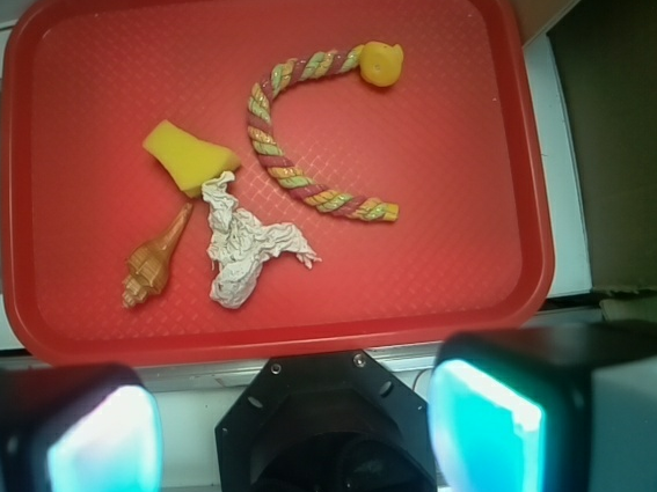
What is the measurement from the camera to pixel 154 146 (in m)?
0.251

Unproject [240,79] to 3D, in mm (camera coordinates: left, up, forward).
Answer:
(67, 129, 290)

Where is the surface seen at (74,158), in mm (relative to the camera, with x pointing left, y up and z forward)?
(192, 68, 271)

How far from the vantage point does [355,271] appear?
28.9 cm

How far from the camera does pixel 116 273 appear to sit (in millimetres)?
268

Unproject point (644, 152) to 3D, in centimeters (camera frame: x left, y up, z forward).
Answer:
(-21.7, 6.4, 25.7)

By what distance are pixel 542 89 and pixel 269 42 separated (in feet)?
0.752

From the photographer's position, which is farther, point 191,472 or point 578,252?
point 578,252

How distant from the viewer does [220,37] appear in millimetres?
291

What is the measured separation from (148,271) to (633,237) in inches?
13.54

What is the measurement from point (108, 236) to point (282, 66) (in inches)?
7.15

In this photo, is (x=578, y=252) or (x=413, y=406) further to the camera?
(x=578, y=252)

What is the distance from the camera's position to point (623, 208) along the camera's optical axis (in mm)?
280

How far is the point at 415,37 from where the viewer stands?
307mm

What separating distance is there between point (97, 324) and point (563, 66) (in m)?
0.427

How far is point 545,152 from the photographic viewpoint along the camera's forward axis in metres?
0.318

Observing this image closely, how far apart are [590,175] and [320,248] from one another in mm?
224

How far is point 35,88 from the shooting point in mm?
271

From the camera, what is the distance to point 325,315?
0.930ft

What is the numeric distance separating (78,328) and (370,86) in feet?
0.942
